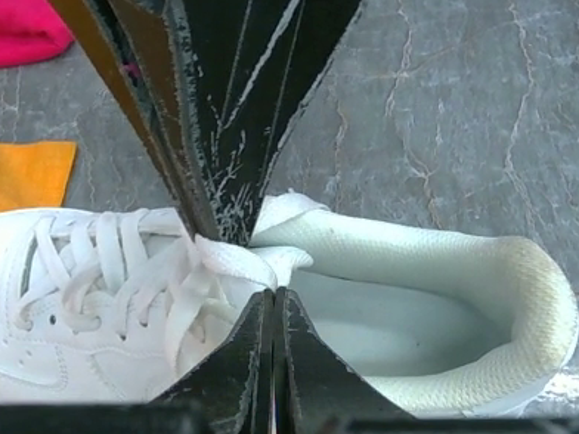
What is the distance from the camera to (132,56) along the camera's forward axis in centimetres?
12.0

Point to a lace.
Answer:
(244, 264)

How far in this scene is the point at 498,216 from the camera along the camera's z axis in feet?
0.98

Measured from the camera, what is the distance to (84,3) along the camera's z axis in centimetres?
11.3

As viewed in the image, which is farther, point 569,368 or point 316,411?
point 569,368

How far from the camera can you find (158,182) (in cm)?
32.7

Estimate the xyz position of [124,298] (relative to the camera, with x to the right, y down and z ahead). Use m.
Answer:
(-0.056, 0.028, 0.195)

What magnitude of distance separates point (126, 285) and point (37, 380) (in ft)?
0.24

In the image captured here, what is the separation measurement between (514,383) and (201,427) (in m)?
0.15

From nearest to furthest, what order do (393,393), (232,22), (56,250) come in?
(232,22), (393,393), (56,250)

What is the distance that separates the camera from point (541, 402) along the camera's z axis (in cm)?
25.7

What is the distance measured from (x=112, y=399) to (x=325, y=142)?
180 millimetres

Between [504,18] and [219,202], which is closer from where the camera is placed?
[219,202]

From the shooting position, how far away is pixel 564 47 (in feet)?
1.13

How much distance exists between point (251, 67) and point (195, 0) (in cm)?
2.2

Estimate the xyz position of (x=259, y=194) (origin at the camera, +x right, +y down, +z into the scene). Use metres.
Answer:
(-0.008, -0.006, 0.159)

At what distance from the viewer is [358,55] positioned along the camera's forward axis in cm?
35.5

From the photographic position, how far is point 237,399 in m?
0.08
